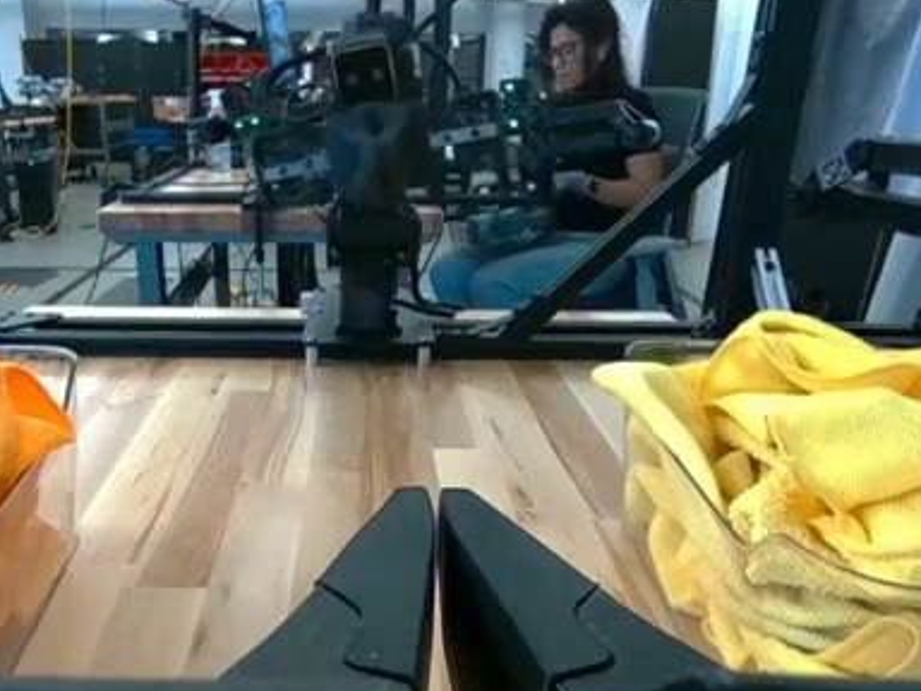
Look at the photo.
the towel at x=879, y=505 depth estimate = 29.9 cm.
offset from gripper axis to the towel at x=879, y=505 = Right: 18.7 cm and down: 8.7 cm.
